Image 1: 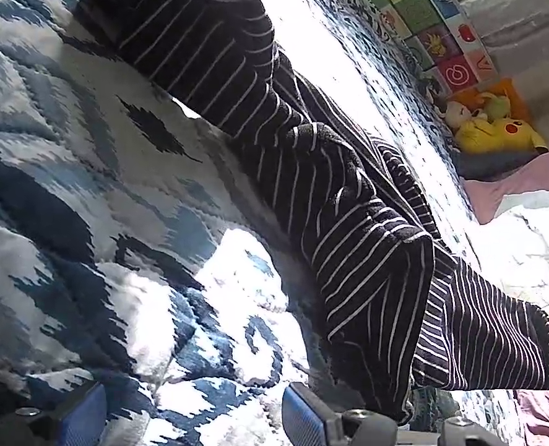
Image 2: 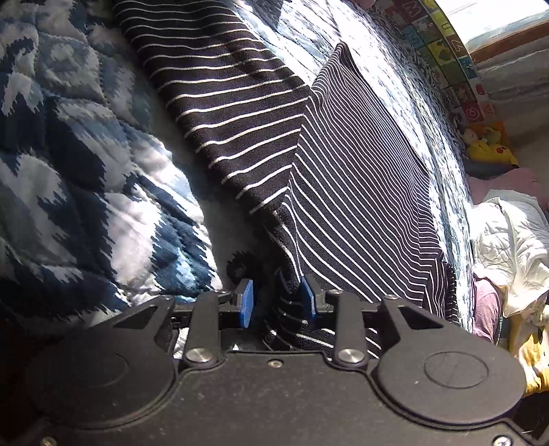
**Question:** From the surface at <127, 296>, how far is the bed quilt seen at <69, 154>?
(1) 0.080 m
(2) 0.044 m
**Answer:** (1) 0.080 m

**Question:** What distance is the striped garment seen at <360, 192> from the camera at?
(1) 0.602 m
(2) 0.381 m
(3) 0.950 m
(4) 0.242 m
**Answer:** (4) 0.242 m

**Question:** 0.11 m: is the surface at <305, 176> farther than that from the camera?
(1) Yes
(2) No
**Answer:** (1) Yes

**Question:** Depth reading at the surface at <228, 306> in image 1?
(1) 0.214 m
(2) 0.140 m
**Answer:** (1) 0.214 m

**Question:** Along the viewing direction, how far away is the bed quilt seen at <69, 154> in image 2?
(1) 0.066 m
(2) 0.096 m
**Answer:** (2) 0.096 m

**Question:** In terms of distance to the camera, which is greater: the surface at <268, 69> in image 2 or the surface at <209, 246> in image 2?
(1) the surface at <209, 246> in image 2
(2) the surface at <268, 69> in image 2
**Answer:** (2) the surface at <268, 69> in image 2

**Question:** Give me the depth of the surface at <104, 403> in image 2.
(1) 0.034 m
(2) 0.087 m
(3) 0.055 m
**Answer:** (1) 0.034 m

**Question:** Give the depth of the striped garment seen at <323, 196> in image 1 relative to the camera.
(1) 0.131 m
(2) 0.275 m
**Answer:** (2) 0.275 m

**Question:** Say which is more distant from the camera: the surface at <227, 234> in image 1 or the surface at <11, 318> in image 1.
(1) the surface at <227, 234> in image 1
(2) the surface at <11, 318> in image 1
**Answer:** (1) the surface at <227, 234> in image 1

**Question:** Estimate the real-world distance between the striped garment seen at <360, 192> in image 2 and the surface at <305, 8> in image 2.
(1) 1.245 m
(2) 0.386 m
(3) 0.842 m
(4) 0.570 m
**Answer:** (2) 0.386 m

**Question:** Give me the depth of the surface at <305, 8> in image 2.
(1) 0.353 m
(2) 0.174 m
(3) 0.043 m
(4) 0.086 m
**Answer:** (1) 0.353 m

